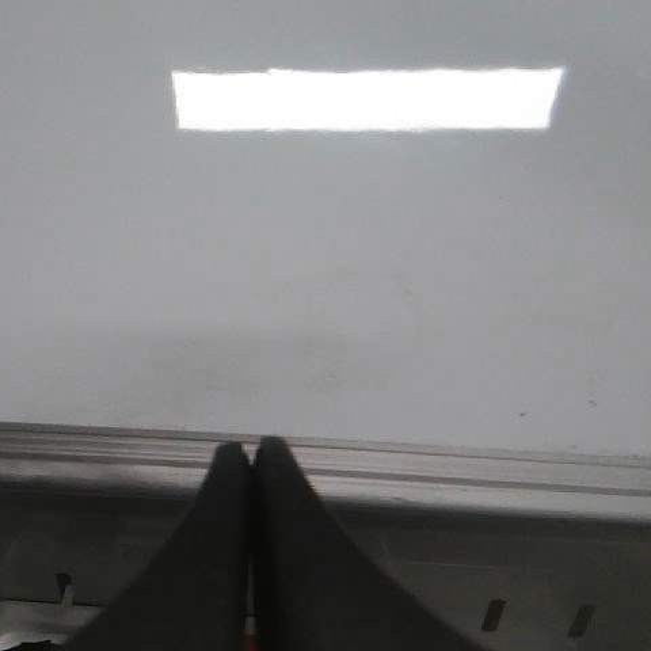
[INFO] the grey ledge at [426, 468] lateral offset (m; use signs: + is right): +0.053
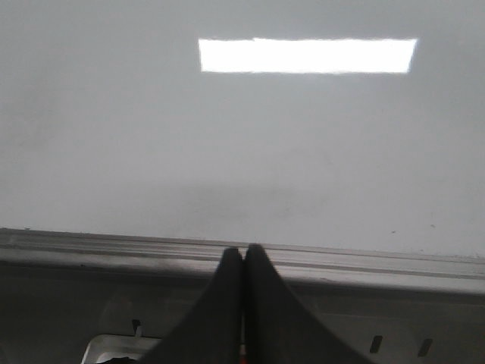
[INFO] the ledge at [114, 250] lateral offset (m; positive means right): -0.073
